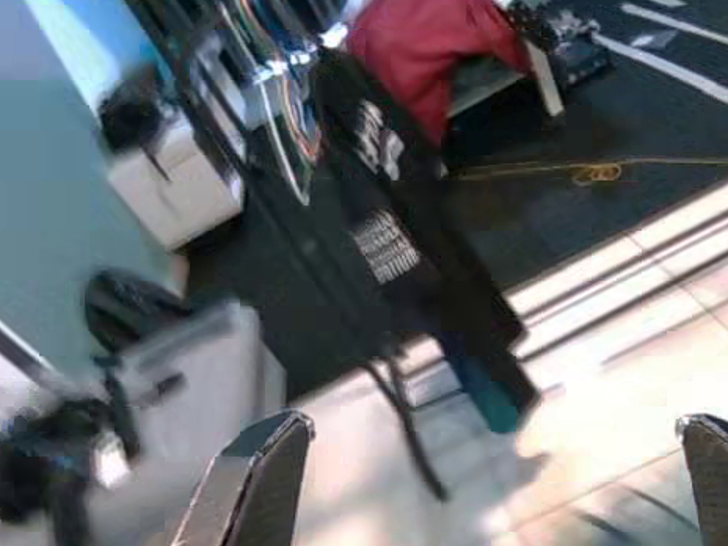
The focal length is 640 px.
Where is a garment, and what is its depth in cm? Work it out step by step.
Location: (429, 273)
Opposite edges: (367, 265), (448, 225)
Size in the image = √((448 - 367)² + (265 - 225)²) = 90 px
Real size ≈ 13.0 cm
Distance from the camera = focal length · real size / size in the image = 640 · 13.0 / 90 = 92.4 cm
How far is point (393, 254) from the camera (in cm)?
88.3
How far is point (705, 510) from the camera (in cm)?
10.5
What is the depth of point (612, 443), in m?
1.127
